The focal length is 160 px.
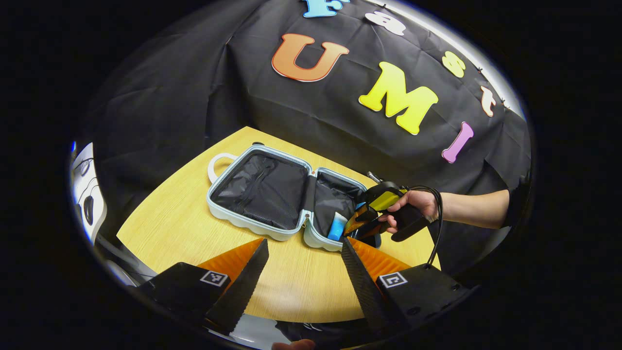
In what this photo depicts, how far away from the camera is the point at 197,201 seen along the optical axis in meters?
0.289

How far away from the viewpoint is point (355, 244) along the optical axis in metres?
0.129

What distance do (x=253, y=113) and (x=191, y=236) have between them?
0.633 metres

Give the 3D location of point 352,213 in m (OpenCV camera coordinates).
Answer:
(0.137, 0.136, 0.480)

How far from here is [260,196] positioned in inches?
13.01

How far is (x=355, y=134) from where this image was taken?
2.128ft

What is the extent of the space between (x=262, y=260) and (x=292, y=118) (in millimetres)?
650

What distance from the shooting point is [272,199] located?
1.107ft

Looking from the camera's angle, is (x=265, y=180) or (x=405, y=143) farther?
(x=405, y=143)

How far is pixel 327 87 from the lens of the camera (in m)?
0.529

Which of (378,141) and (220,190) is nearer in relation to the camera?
(220,190)

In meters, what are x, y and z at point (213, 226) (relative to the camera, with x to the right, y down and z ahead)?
(-0.210, 0.121, 0.267)

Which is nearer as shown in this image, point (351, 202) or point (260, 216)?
point (260, 216)

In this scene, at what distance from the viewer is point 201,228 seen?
0.248 m

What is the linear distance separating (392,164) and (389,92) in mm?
406

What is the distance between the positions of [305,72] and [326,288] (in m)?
0.806

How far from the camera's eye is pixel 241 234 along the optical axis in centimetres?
28.7

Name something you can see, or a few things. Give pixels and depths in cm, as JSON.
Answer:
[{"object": "open suitcase", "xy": [286, 236], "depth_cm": 27.9}]
